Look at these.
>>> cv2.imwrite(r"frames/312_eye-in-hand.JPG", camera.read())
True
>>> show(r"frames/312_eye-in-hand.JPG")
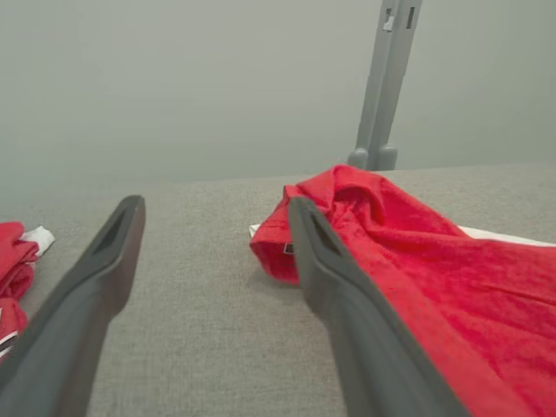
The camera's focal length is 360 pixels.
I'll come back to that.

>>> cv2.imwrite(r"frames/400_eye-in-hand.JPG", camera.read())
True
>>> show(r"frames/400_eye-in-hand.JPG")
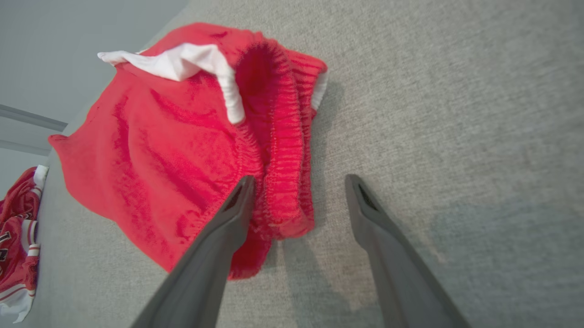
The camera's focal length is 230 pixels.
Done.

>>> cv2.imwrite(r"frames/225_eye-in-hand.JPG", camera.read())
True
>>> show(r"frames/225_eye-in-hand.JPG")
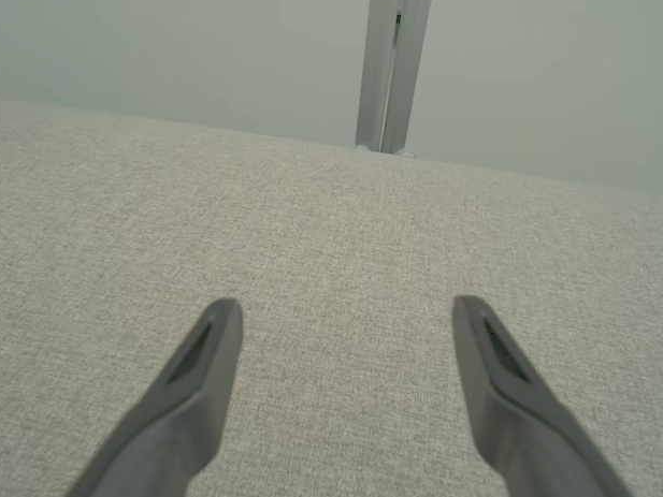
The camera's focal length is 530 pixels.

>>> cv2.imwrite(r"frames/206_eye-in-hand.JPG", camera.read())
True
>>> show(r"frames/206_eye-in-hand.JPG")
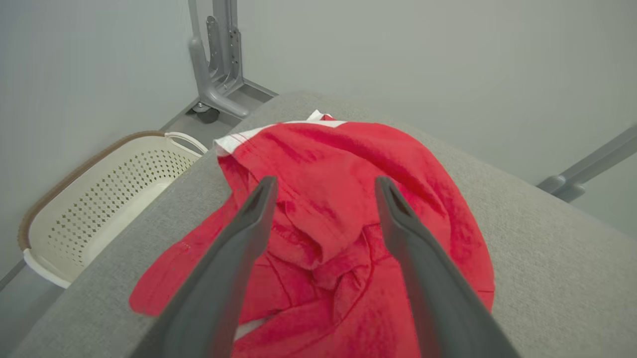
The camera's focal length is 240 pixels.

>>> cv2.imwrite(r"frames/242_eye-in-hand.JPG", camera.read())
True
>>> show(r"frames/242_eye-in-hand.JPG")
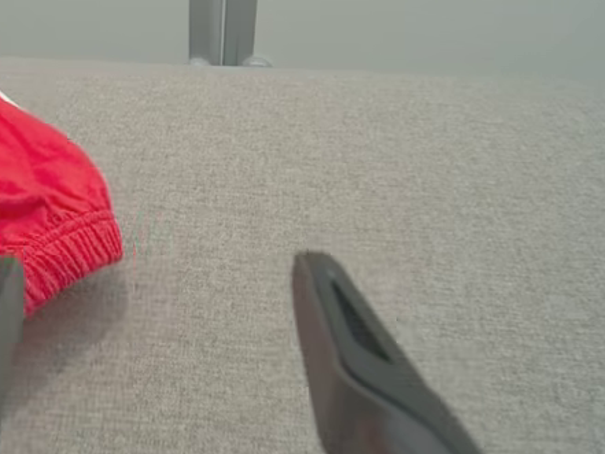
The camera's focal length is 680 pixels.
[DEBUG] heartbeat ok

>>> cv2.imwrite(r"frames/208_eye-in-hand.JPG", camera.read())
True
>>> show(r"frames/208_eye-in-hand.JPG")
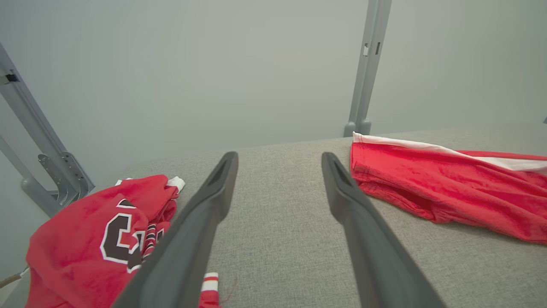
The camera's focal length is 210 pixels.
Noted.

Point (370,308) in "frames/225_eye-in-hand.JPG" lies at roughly ten inches from the camera.
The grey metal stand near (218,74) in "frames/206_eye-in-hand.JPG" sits thirty-one inches from the camera.
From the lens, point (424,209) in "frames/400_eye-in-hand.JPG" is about four inches away.
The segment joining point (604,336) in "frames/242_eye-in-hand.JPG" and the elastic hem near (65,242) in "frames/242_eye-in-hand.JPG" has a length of seven inches.
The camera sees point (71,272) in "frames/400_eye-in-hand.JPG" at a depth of ten inches.
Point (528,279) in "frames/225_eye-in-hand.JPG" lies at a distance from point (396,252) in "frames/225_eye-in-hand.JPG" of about three inches.
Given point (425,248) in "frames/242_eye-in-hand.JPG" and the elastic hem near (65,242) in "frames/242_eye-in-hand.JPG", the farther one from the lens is point (425,248) in "frames/242_eye-in-hand.JPG".
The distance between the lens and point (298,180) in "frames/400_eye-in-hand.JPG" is four inches.
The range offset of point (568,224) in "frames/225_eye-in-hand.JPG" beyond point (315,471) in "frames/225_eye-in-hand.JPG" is seven inches.
